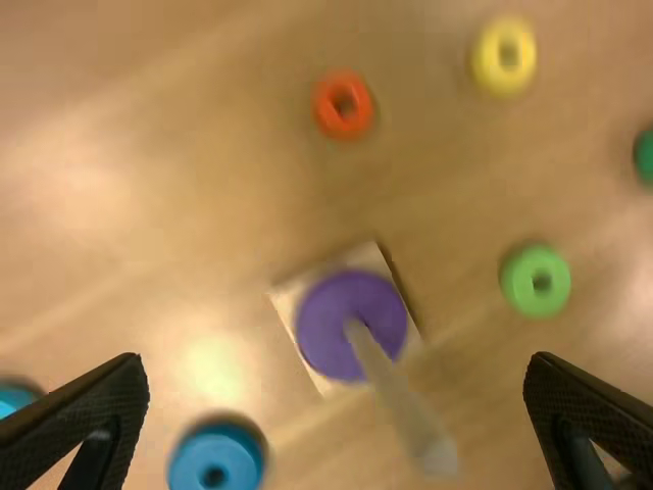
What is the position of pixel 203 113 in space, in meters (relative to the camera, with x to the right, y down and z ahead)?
(-0.091, -0.093, 0.286)

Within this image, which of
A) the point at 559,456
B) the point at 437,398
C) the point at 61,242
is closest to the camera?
the point at 559,456

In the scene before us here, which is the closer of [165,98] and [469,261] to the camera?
[165,98]

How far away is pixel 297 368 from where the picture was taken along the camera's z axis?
0.989ft

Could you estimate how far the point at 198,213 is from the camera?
289 millimetres

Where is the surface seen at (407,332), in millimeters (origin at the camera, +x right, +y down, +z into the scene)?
(52, 60, 270)

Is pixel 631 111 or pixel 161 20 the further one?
pixel 631 111

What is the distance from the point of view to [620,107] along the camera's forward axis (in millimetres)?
325

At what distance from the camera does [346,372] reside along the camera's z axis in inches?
10.42

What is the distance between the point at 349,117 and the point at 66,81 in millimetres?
198

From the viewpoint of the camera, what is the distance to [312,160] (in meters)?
0.297

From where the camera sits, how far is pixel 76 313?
281 mm

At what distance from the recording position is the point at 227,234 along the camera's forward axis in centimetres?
29.2

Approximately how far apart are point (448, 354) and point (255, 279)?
16.2cm

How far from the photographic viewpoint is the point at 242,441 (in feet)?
0.931

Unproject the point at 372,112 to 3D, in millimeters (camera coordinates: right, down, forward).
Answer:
(32, -98, 301)

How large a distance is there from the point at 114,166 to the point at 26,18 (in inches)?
4.46

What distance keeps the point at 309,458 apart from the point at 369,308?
136 mm

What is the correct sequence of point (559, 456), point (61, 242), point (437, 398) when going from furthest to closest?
point (437, 398)
point (61, 242)
point (559, 456)

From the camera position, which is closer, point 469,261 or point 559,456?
point 559,456

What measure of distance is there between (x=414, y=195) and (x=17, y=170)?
28.3cm

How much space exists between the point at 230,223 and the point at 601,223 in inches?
11.77

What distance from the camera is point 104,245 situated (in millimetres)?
282
